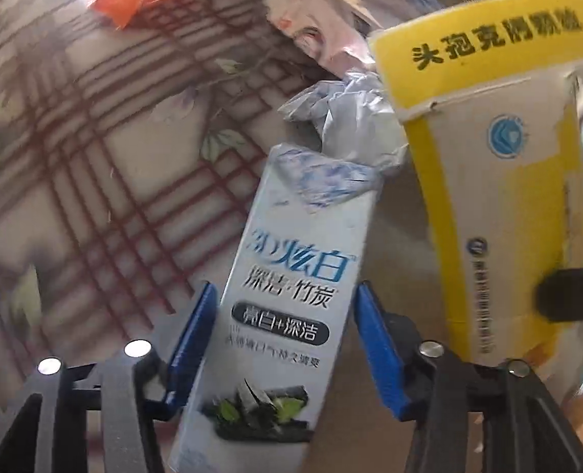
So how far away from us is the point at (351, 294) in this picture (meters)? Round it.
Around 0.11 meters
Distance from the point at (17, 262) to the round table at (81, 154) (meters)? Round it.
Around 0.08 meters
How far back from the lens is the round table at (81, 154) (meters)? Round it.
Around 0.17 meters
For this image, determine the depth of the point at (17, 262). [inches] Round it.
Around 5 inches
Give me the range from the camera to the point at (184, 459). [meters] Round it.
Around 0.10 meters
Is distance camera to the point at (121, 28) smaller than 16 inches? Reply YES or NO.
YES
